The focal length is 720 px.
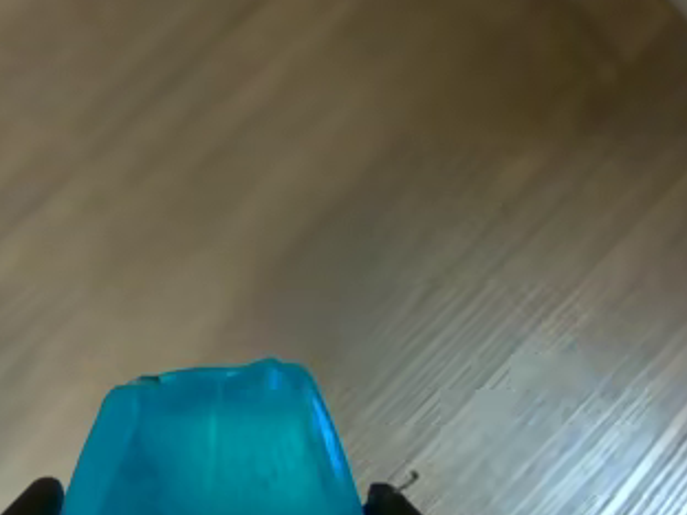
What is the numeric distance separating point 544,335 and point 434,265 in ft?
0.184

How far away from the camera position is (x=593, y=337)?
0.319 metres

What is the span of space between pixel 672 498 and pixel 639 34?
19.9cm

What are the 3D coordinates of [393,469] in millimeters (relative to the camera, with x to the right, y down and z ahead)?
(19, 84, 291)

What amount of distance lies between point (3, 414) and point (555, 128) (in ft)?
0.821

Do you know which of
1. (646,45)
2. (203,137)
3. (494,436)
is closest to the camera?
(203,137)

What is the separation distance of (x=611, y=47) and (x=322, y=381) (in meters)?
0.190

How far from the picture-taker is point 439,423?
29.7 centimetres

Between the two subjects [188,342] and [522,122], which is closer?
[188,342]

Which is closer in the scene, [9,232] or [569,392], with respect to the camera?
[9,232]

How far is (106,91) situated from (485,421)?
0.200 m

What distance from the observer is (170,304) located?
0.266m

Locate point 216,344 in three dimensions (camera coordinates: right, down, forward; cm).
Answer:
(-4.9, 3.3, 27.1)

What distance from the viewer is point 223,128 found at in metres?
0.274

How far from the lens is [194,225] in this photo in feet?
0.885

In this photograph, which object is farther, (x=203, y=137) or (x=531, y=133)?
(x=531, y=133)

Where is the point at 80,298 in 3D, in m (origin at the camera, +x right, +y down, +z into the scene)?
(-0.098, 0.015, 0.255)

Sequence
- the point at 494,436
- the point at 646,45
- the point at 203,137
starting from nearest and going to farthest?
1. the point at 203,137
2. the point at 494,436
3. the point at 646,45

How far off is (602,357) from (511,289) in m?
0.050

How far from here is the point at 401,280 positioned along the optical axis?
0.294 meters

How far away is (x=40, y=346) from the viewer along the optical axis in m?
0.251

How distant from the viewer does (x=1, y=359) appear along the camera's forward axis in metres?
0.246

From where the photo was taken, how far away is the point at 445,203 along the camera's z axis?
0.301 meters
